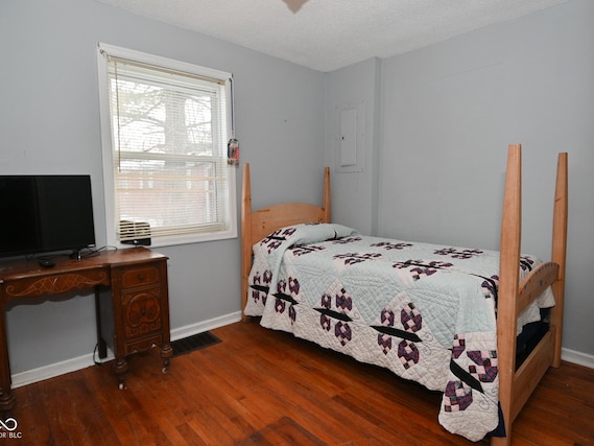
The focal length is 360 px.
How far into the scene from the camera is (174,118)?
9.28 feet

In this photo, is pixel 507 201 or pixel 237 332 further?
pixel 237 332

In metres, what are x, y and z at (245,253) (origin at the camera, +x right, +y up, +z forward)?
(-0.44, -0.27, 3.14)

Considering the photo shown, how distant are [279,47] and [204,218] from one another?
166 centimetres

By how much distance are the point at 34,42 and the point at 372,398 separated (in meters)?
2.92

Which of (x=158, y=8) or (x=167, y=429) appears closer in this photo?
(x=167, y=429)

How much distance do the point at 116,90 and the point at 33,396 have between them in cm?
200

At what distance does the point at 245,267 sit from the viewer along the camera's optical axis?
316 cm

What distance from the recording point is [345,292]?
7.62ft

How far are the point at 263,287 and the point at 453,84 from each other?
2330 millimetres

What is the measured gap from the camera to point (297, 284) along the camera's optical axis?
266 cm

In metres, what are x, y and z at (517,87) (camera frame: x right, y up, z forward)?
(1.64, 1.01, 2.59)

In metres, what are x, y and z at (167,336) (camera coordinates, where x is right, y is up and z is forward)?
(-0.84, -0.74, 2.36)

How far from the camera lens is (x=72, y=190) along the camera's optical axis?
2.25 metres

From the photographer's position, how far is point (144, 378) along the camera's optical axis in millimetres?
2315

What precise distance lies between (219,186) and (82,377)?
5.54ft

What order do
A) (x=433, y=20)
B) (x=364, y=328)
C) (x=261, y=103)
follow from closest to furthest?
(x=364, y=328)
(x=433, y=20)
(x=261, y=103)

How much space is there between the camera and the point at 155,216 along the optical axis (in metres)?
2.78

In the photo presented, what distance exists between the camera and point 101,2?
2420mm

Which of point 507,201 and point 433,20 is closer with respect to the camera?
point 507,201

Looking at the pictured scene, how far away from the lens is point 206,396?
2.11 m

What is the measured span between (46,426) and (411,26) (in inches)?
137

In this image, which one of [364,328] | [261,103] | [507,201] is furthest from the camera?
[261,103]
